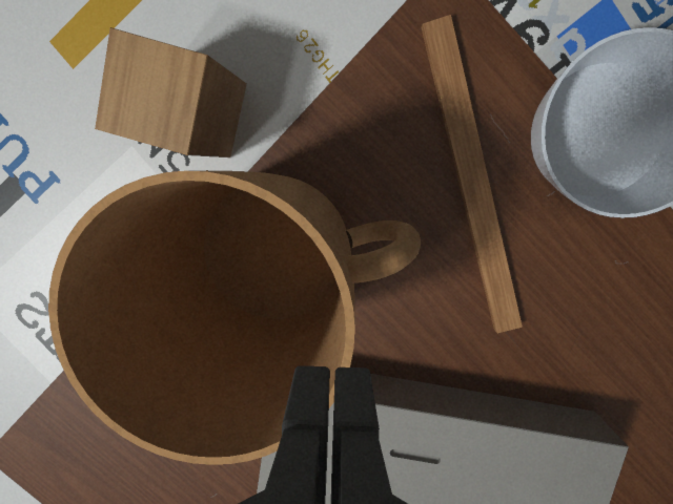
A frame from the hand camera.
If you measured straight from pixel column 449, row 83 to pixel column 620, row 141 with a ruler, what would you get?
3.9 in
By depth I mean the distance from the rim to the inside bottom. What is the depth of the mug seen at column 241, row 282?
4.8 in
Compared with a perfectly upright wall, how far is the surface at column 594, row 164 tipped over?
90 degrees
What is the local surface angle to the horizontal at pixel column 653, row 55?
76 degrees
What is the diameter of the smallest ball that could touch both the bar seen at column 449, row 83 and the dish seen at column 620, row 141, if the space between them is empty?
1.0 in
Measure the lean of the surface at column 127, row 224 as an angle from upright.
1 degree
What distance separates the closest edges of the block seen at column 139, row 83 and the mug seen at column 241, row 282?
0.5 in
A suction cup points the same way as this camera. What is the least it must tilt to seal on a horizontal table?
12 degrees
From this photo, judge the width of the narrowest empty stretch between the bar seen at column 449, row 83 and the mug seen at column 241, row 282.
2.0 in
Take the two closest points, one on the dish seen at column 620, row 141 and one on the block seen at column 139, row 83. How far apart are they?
6.0 in
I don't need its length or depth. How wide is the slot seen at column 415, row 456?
0.2 in
